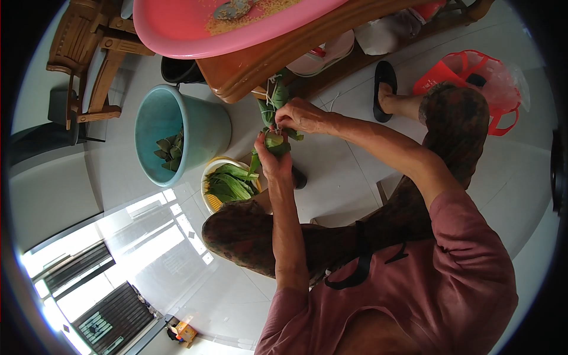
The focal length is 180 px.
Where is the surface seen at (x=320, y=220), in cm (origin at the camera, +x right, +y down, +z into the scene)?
(14.0, 20.2, 73.0)

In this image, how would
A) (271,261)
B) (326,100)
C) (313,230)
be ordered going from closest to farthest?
1. (271,261)
2. (313,230)
3. (326,100)

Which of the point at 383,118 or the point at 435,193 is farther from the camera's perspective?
the point at 383,118

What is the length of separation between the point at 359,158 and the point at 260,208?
40.9cm

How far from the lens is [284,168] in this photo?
0.382 meters

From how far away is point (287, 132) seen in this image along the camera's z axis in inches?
16.73

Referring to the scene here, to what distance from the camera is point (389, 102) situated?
1.535 feet

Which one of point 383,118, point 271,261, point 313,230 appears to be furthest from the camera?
point 383,118

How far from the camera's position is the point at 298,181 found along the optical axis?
25.61 inches

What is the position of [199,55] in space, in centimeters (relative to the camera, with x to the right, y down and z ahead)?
(-9.2, -12.2, 14.6)

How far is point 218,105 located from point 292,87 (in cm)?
31.3

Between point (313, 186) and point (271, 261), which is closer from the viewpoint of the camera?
point (271, 261)

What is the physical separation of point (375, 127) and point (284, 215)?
240 mm

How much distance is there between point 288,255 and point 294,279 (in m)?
0.054

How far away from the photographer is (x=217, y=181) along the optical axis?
0.763 metres

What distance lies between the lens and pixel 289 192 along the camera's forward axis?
1.239 ft

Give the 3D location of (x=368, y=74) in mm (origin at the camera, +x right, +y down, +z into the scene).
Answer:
(292, -347, 540)

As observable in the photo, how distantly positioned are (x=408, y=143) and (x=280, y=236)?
0.293 meters

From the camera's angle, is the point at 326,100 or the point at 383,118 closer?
the point at 383,118

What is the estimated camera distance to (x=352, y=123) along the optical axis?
0.287 meters

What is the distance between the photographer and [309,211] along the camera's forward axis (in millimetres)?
734

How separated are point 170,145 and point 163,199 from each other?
4.604 meters

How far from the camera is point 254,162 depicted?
0.387m
